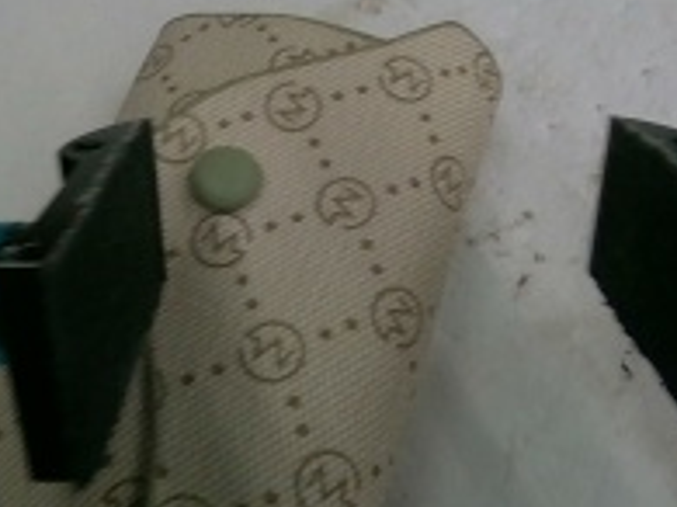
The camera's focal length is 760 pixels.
Operator: Given 8 cm, is the spot at 98,5 nearer the camera than that?
Robot: no
Operator: What's the camera's distance to the pouch at 314,230?
Robot: 10.2 cm
Operator: What's the z-distance of the spot at 168,300 from the camera?
Robot: 10.0 cm
Operator: Please identify which of the spot at 512,394 and the spot at 571,1 is nearest the camera.
Robot: the spot at 512,394
Operator: Where along the depth axis is the spot at 574,203, counting from the camera?
Robot: 13.9 cm
Operator: Estimate how far from the lens the spot at 456,81 is.
Robot: 11.8 cm
Operator: What's the camera depth reading for the spot at 435,71?
Robot: 11.8 cm
